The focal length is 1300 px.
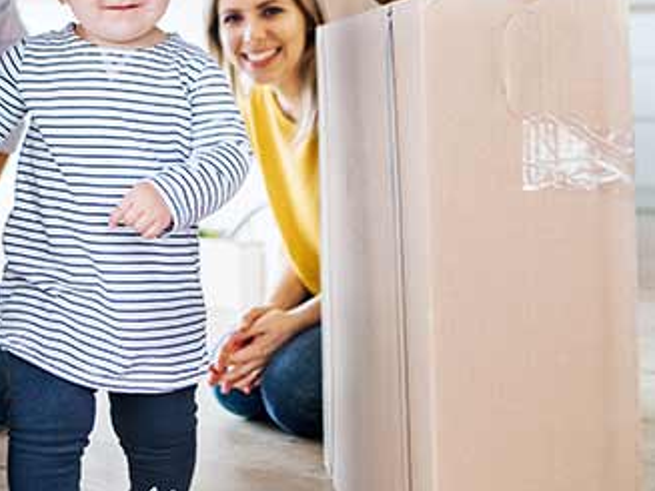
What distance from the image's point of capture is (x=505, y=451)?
910 mm

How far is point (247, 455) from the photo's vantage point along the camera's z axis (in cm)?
162

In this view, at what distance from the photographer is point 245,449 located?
5.41 ft

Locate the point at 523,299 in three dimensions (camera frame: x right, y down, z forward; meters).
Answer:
(0.13, 0.03, 0.90)

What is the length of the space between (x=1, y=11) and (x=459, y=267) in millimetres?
1220

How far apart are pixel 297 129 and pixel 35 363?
2.23ft

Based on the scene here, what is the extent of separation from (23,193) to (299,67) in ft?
1.98

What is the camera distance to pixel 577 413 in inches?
36.3

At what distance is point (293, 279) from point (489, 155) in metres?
0.99

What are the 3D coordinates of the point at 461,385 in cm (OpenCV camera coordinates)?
(9, 9, 90)

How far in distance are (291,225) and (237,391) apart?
0.24 metres

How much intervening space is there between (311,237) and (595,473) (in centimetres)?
90

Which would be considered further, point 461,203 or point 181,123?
point 181,123

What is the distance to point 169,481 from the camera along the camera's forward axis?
1.22 meters

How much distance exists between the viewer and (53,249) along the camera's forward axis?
1.21m

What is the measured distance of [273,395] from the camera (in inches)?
67.0

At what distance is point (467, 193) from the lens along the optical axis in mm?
888

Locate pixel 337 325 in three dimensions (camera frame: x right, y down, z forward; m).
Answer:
(0.01, 0.08, 1.41)

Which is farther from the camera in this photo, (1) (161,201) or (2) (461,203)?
(1) (161,201)

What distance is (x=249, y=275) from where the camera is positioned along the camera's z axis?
265cm
